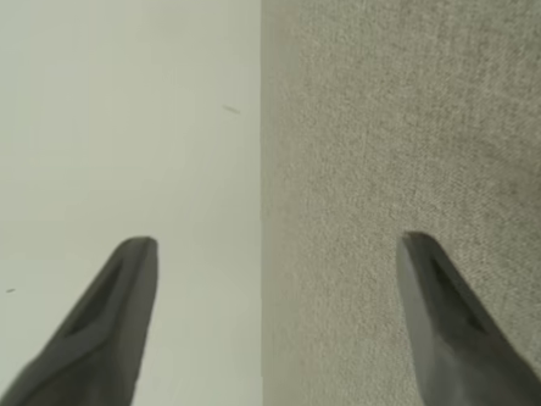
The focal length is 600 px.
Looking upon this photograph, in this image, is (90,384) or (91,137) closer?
(90,384)

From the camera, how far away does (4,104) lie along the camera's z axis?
0.549 m

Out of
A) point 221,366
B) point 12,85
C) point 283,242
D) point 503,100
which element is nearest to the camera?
point 503,100

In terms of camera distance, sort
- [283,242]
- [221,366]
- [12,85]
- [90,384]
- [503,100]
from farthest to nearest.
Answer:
[221,366], [12,85], [283,242], [503,100], [90,384]

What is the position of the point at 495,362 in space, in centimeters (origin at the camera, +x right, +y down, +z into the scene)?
(2.9, 2.1, 7.7)

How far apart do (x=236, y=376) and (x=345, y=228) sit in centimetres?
57.1

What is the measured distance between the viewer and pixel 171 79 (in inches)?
22.50

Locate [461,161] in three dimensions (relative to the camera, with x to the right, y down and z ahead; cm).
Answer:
(4.9, -1.1, 15.3)

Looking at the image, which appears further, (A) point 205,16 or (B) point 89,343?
(A) point 205,16

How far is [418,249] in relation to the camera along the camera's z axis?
100 mm

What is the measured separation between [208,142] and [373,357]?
0.420 metres

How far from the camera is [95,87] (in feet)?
1.837

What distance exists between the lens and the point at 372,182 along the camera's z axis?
203 mm

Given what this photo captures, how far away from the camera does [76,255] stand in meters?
0.631

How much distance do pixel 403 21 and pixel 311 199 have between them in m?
0.110

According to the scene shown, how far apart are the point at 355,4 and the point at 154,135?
0.416 metres

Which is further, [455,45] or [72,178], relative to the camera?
[72,178]

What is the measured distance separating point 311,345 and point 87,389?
8.66 inches

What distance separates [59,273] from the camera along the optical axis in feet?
2.083

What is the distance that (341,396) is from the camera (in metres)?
0.252

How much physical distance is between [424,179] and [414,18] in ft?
0.149

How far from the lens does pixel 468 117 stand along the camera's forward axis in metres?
0.148

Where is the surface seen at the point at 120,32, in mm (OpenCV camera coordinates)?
(-136, -155, 543)
